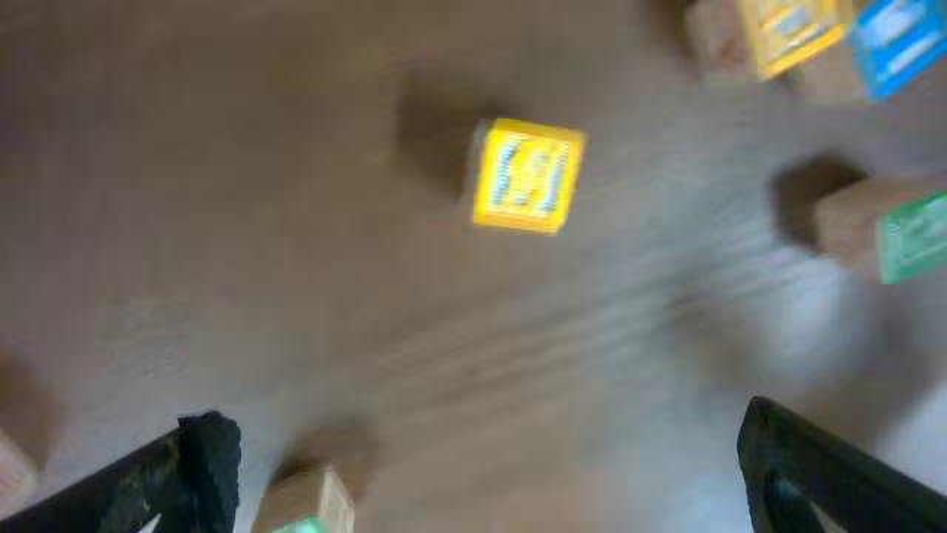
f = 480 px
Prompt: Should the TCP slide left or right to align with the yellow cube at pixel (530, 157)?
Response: The answer is right.

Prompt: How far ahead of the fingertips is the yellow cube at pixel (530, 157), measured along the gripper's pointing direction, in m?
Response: Approximately 0.080 m.

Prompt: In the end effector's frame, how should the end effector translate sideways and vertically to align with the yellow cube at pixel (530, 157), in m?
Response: The gripper should go 0.018 m right and 0.037 m up.

